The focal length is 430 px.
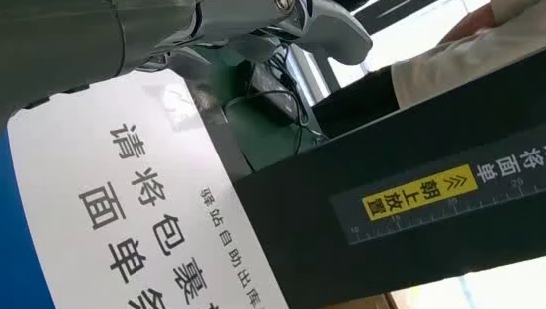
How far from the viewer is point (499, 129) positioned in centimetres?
31.8

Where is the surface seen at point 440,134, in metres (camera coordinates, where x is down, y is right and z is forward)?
(-0.016, 0.130, 0.336)

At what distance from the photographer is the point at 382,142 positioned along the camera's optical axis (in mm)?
357

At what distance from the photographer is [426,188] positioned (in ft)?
1.142

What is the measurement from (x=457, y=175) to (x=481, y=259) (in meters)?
0.070

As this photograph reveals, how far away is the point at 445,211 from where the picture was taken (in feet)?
1.131

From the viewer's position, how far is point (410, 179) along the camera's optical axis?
0.352 metres

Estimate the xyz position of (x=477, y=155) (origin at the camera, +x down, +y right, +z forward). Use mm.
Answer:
(1, 155, 327)

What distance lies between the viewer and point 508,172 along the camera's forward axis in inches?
12.60

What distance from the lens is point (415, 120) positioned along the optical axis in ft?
1.125

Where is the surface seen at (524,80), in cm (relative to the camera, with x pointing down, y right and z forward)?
(-5.3, 17.8, 30.6)

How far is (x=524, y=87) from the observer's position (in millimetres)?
307

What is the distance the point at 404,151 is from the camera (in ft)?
1.152

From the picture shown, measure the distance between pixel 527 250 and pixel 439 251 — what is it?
6.2cm
